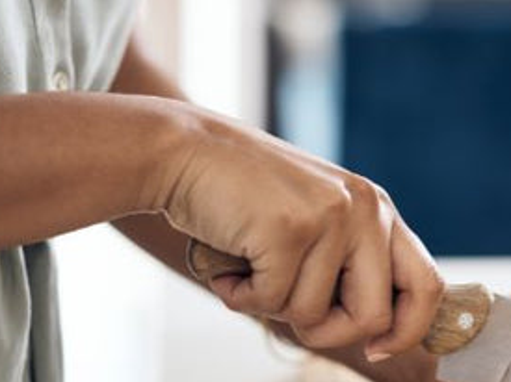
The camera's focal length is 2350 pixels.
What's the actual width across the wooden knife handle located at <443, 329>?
2.6 cm
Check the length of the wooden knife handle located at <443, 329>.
12.5 cm
